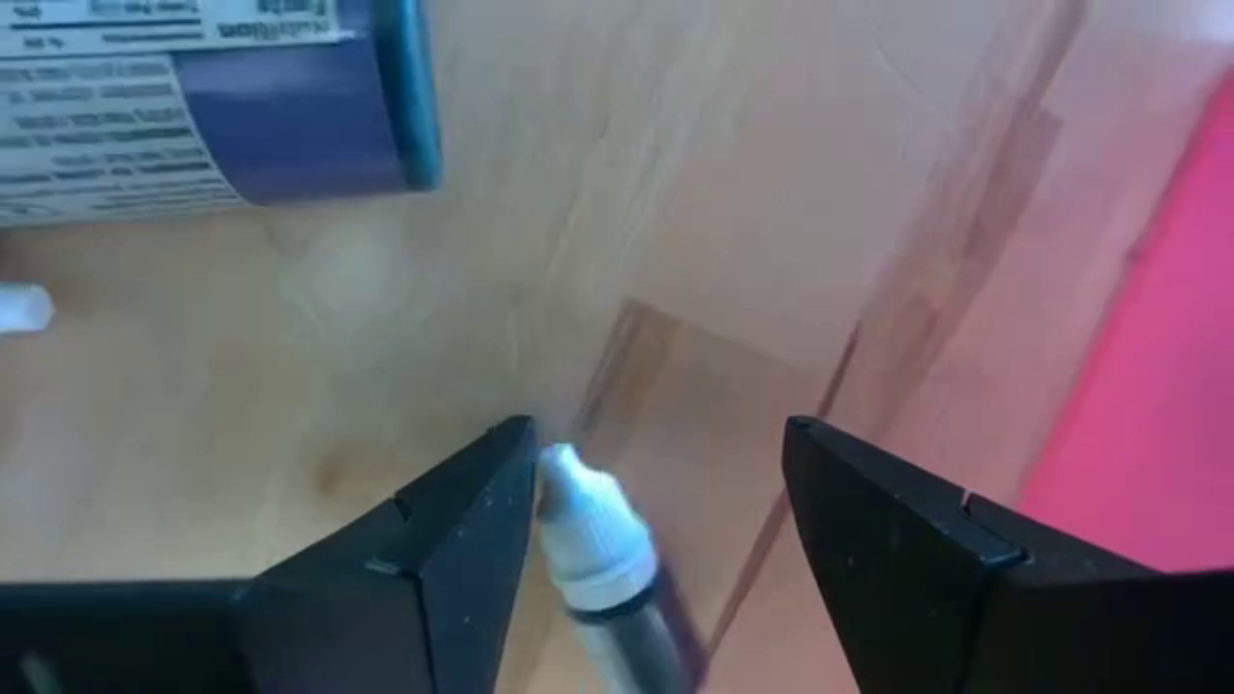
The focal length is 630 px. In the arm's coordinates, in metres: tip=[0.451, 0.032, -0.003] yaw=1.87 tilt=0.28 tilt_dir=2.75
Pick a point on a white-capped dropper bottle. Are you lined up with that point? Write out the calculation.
White-capped dropper bottle: at (598, 550)
Spot straight below the gripper: (668, 446)
Gap right in the image ≈ -0.014 m
Gap up in the image ≈ -0.016 m
Image right, in the arm's axes = (cos(yaw), sin(yaw)) = (cos(1.87), sin(1.87)) = (-0.295, 0.956)
Image up, in the arm's axes = (-sin(yaw), cos(yaw)) = (-0.956, -0.295)
Move = gap right * image right + gap up * image up = -0.014 * (-0.295, 0.956) + (-0.016) * (-0.956, -0.295) = (0.019, -0.009) m
Target = tip + move = (0.451, 0.032) + (0.019, -0.009) = (0.470, 0.023) m
Length of the move = sqrt(0.019^2 + (-0.009)^2) = 0.021 m
Lined up (within 0.02 m)? 0.021 >= 0.02, so no
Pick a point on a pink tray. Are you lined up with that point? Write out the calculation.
Pink tray: at (1157, 367)
Spot straight below the gripper: (668, 446)
Gap right in the image ≈ 0.110 m
Gap up in the image ≈ 0.010 m
Image right, in the arm's axes = (cos(yaw), sin(yaw)) = (cos(1.87), sin(1.87)) = (-0.295, 0.956)
Image up, in the arm's axes = (-sin(yaw), cos(yaw)) = (-0.956, -0.295)
Move = gap right * image right + gap up * image up = 0.110 * (-0.295, 0.956) + 0.010 * (-0.956, -0.295) = (-0.042, 0.102) m
Target = tip + move = (0.451, 0.032) + (-0.042, 0.102) = (0.409, 0.134) m
Length of the move = sqrt((-0.042)^2 + 0.102^2) = 0.110 m
Lined up (within 0.02 m)? 0.110 >= 0.02, so no
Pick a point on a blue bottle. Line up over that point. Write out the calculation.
Blue bottle: at (211, 97)
Spot straight below the gripper: (668, 446)
Gap right in the image ≈ -0.058 m
Gap up in the image ≈ 0.049 m
Image right, in the arm's axes = (cos(yaw), sin(yaw)) = (cos(1.87), sin(1.87)) = (-0.295, 0.956)
Image up, in the arm's axes = (-sin(yaw), cos(yaw)) = (-0.956, -0.295)
Move = gap right * image right + gap up * image up = -0.058 * (-0.295, 0.956) + 0.049 * (-0.956, -0.295) = (-0.030, -0.070) m
Target = tip + move = (0.451, 0.032) + (-0.030, -0.070) = (0.421, -0.038) m
Length of the move = sqrt((-0.030)^2 + (-0.070)^2) = 0.076 m
Lined up before the move (within 0.02 m)? 0.076 >= 0.02, so no
